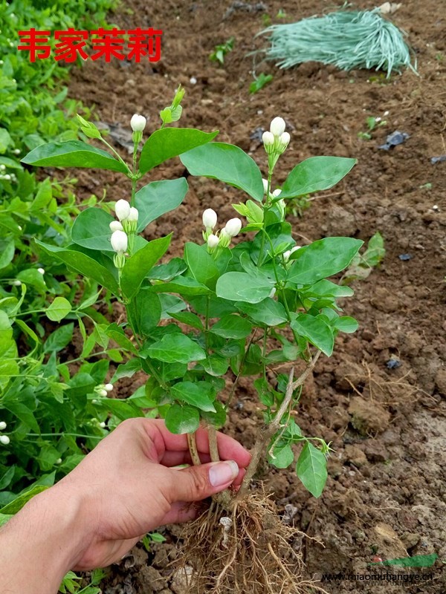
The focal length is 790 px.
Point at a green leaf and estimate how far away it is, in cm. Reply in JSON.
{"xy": [73, 157], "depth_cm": 59.9}
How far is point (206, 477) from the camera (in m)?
0.756
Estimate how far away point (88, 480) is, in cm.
71.2
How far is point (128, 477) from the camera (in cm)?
72.4
